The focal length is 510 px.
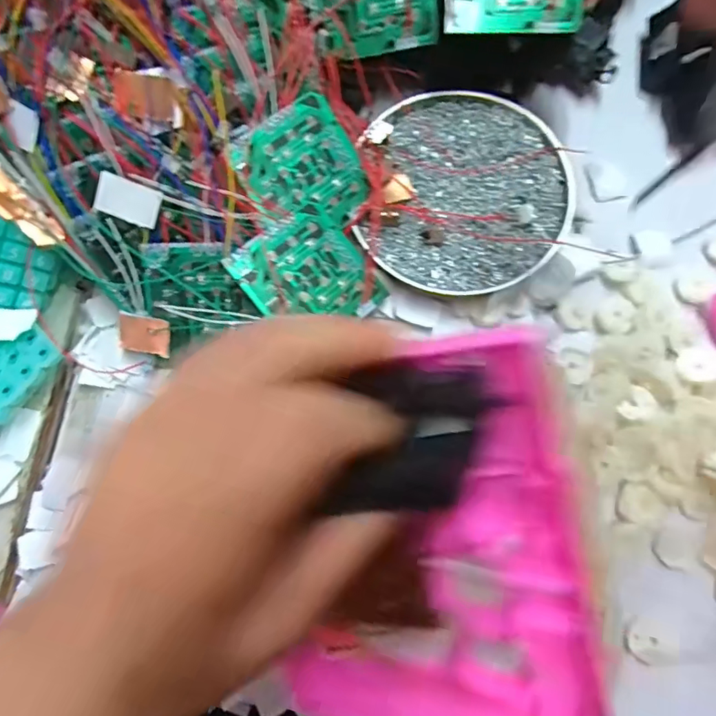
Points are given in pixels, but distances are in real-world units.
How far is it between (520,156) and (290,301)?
0.574 ft

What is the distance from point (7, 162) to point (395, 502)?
254 millimetres

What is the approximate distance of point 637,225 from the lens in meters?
0.330

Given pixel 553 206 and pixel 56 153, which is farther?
pixel 553 206

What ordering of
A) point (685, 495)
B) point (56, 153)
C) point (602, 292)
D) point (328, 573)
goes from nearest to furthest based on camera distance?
point (328, 573) < point (56, 153) < point (685, 495) < point (602, 292)

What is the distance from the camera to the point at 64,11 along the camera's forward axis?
24.0cm

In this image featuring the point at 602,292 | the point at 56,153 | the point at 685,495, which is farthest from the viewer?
the point at 602,292

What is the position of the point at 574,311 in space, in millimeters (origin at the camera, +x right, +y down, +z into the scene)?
(134, -29, 316)

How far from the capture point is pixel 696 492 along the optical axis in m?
0.286

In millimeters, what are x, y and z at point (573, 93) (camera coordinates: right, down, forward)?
(151, -185, 358)

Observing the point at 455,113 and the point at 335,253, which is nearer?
the point at 335,253

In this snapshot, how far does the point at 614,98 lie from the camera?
1.170 ft

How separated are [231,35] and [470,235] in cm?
17.5

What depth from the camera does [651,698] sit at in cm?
26.8

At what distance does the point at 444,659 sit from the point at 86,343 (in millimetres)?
268

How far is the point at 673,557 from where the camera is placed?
0.283m

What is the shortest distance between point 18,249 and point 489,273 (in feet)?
0.899

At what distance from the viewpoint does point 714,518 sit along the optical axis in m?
0.285

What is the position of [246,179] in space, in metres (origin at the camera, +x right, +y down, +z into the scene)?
(-0.062, -0.100, 0.285)

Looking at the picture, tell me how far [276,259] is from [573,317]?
7.21 inches

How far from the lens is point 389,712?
21.8 cm

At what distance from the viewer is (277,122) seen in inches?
11.33
